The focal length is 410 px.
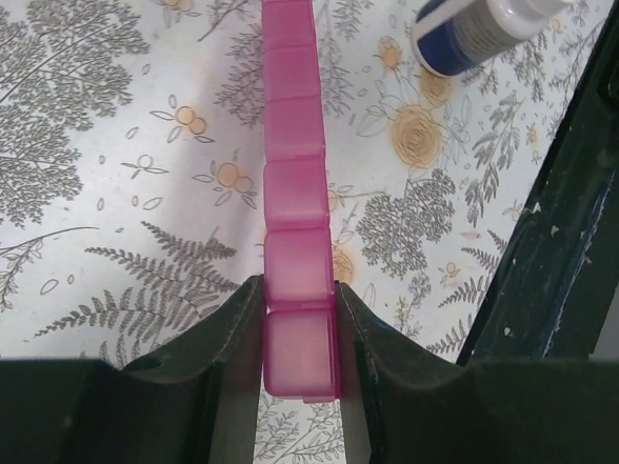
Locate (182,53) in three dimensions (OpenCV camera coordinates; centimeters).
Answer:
(-6.5, -9.1, 21.1)

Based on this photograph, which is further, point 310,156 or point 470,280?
point 470,280

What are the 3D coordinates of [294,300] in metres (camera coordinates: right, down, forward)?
(-0.005, 0.022, 0.132)

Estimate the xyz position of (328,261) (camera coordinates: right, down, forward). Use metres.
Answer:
(0.006, 0.010, 0.137)

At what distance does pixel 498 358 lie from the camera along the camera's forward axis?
0.30m

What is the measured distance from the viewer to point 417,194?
0.27 metres

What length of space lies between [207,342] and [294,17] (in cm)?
14.4

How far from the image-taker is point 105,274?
0.19m

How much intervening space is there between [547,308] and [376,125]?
0.20m

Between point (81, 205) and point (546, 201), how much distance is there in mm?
323

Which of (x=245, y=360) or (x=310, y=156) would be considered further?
(x=310, y=156)

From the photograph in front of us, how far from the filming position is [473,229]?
0.29 m

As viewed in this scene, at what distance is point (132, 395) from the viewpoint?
0.04m

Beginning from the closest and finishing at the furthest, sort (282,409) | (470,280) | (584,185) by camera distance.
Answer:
(282,409), (470,280), (584,185)

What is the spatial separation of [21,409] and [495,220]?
1.017 ft

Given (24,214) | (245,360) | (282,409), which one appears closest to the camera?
(245,360)

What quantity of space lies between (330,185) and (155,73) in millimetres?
110

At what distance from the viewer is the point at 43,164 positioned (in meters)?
0.18

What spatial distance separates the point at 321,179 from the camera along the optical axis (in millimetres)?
148

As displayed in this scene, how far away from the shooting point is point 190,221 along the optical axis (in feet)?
0.69

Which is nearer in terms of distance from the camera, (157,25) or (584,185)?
(157,25)

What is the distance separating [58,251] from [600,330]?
40.1 centimetres

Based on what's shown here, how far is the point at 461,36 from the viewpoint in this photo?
23.8 centimetres
